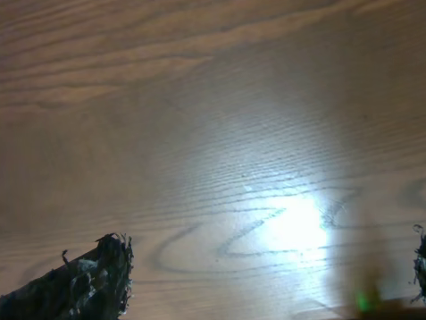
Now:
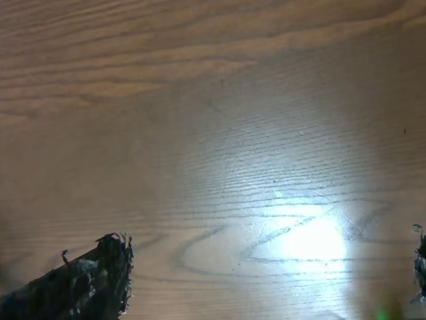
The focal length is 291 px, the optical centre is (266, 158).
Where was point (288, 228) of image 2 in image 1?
[261, 221]
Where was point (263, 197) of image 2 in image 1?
[233, 193]
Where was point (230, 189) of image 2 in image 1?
[200, 187]
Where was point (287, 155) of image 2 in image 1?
[252, 149]
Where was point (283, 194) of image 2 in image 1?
[253, 188]
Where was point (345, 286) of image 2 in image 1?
[322, 273]
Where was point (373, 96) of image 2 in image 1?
[331, 84]
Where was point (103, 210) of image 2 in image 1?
[74, 218]
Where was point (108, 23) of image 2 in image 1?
[58, 27]
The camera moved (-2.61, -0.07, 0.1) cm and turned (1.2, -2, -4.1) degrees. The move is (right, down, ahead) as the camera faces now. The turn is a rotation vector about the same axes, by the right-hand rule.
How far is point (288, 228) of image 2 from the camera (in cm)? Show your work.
Match in image 1: (261, 221)
Lens distortion: small
With the camera's turn undone = (261, 221) rotated by (-1.2, 2, 4.1) degrees = (266, 227)
Parallax in x = 266 - 288 = -22 px
Pixels from centre = 266 - 266 = 0 px
Depth = (focal length * move right - pixels from centre * move ahead) / parallax = (291 * (-2.61) - 0 * 0.1) / (-22) = (-759.51 - 0) / (-22) = -759.51 / (-22) = 34.5 cm
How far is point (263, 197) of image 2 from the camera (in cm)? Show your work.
Match in image 1: (233, 193)
Lens distortion: small
With the camera's turn undone = (233, 193) rotated by (-1.2, 2, 4.1) degrees = (241, 197)
Parallax in x = 241 - 263 = -22 px
Pixels from centre = 241 - 266 = -25 px
Depth = (focal length * move right - pixels from centre * move ahead) / parallax = (291 * (-2.61) - (-25) * 0.1) / (-22) = (-759.51 - (-2.5)) / (-22) = -757.01 / (-22) = 34.4 cm
